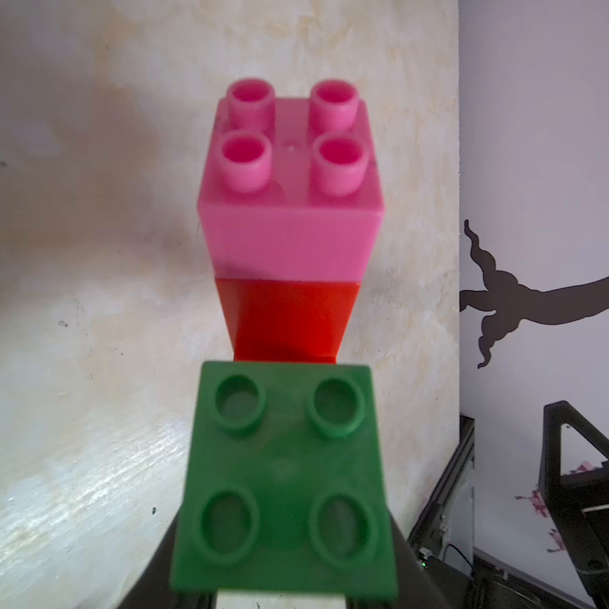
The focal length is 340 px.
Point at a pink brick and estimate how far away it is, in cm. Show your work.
Location: (293, 233)
Edge pixels: (198, 197), (379, 182)
Size in pixels = √((379 - 198)² + (197 - 182)²) = 182 px
Actual size ≈ 3.2 cm
Distance = focal length · actual size / size in pixels = 340 · 3.2 / 182 = 6.0 cm
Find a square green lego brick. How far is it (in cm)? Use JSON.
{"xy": [282, 525], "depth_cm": 5.4}
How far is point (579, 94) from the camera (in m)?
0.481
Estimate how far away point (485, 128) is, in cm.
56.1
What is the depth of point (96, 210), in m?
0.146
